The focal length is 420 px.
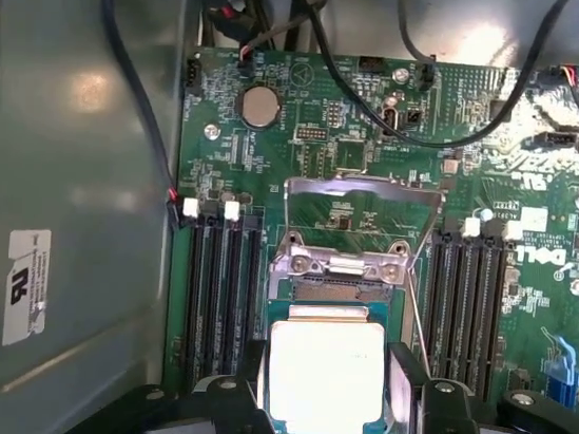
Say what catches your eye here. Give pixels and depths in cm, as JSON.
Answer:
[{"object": "open cpu socket", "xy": [330, 286], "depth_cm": 21.1}]

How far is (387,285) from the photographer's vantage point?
0.686ft

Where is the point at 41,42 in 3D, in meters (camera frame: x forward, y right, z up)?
(0.114, -0.067, 0.047)

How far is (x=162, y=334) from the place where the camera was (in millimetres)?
224

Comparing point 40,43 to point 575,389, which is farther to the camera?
point 575,389

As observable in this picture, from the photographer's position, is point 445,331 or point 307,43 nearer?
point 445,331

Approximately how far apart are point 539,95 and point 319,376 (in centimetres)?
18.0

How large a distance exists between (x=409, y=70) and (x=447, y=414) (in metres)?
0.176

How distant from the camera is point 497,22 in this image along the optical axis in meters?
0.226

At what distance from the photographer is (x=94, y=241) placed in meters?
0.149

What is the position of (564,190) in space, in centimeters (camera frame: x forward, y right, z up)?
(21.0, 14.1, 1.4)

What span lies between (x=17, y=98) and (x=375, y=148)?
158mm

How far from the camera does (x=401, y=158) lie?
8.46 inches

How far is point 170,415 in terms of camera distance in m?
0.095

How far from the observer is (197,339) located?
22.0cm

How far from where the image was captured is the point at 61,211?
12.7cm

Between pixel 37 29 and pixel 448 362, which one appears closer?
pixel 37 29

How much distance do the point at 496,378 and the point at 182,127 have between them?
0.695ft
